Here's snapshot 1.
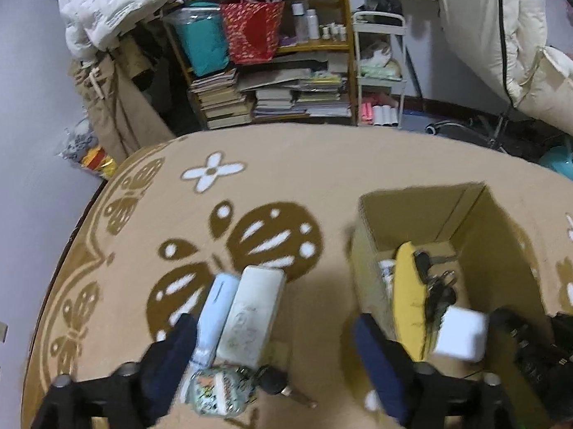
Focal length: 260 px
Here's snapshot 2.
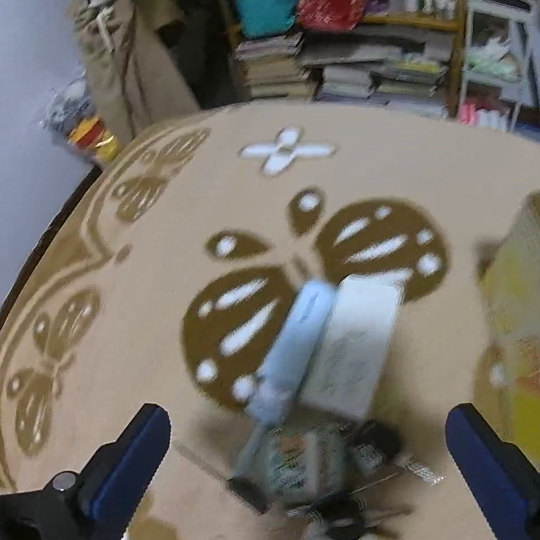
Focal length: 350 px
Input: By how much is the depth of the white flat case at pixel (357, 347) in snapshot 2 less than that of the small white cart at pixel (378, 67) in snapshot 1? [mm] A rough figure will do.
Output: 496 millimetres
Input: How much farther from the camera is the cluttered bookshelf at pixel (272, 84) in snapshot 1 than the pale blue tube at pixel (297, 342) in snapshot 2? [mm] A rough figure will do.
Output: 661 millimetres
